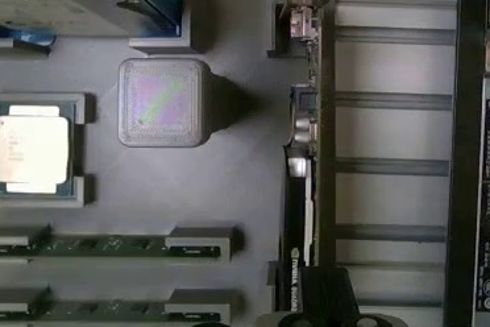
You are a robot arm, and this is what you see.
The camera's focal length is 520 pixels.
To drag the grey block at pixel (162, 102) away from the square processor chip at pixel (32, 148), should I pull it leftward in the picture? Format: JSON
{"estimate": "no"}
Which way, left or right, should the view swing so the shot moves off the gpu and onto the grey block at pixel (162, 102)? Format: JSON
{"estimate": "left"}
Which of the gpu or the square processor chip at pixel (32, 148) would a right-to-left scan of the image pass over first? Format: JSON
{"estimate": "the gpu"}
